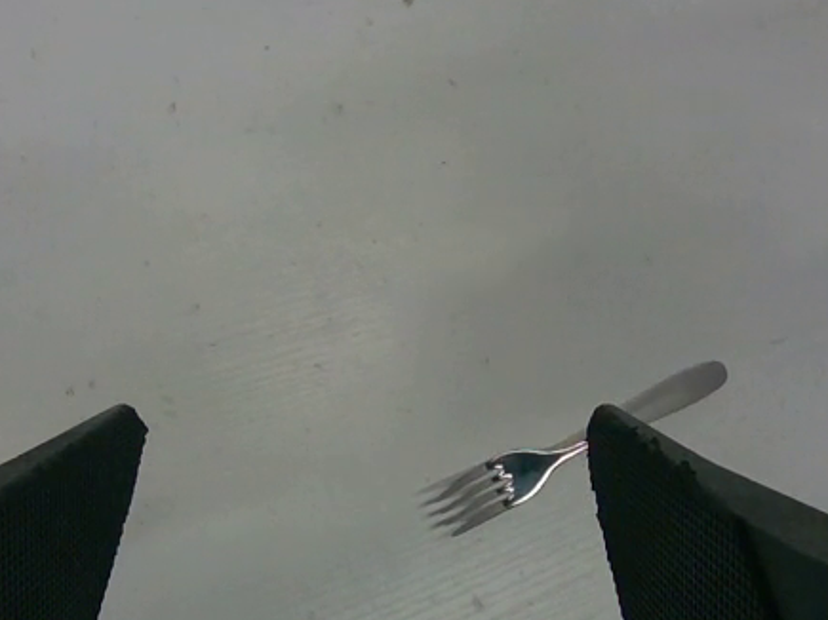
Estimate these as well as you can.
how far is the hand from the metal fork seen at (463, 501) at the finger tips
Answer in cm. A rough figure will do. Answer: ~19 cm
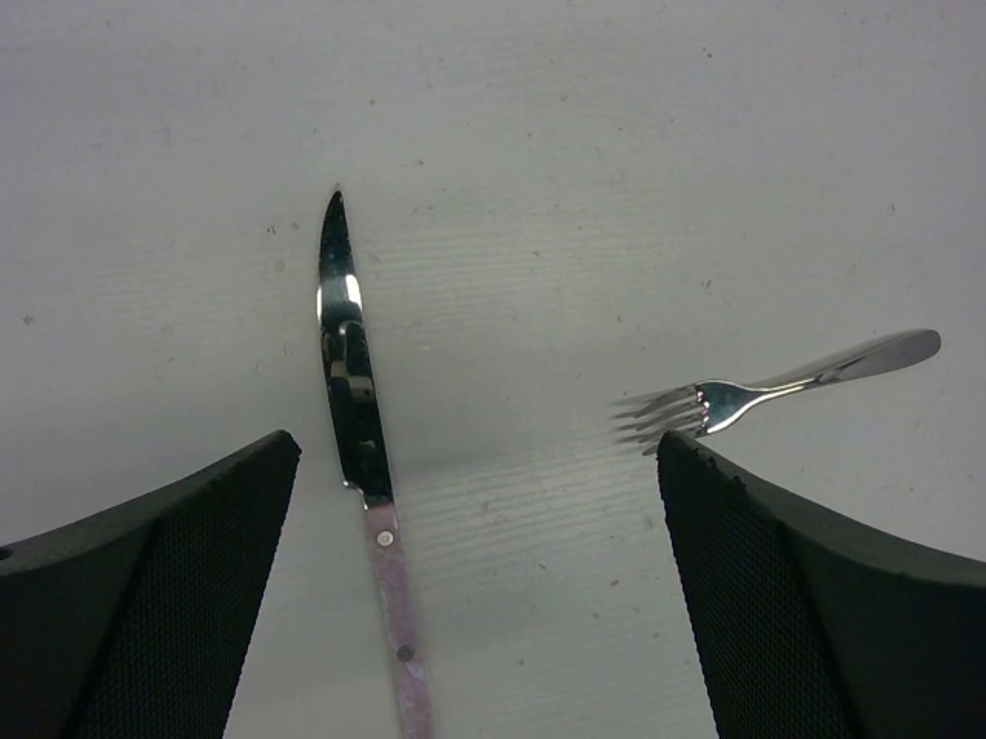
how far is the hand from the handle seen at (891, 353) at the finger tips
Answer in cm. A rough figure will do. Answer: ~23 cm
